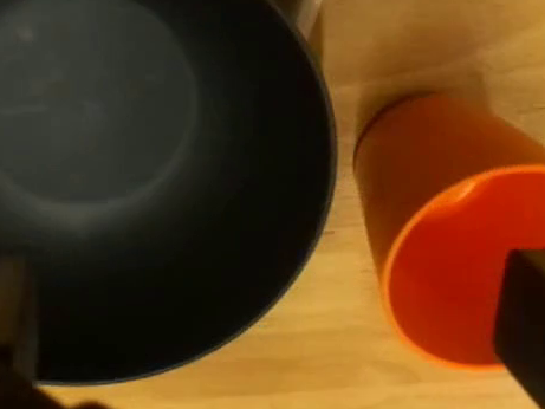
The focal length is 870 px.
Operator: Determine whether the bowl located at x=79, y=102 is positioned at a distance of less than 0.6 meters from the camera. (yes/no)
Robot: Yes.
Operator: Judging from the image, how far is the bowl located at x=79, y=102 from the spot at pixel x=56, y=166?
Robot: 0.030 meters.
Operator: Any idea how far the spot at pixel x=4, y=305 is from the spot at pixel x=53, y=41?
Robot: 0.216 meters.
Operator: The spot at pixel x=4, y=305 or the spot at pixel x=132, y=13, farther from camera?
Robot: The spot at pixel x=132, y=13.
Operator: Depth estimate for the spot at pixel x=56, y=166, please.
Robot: 0.350 meters.
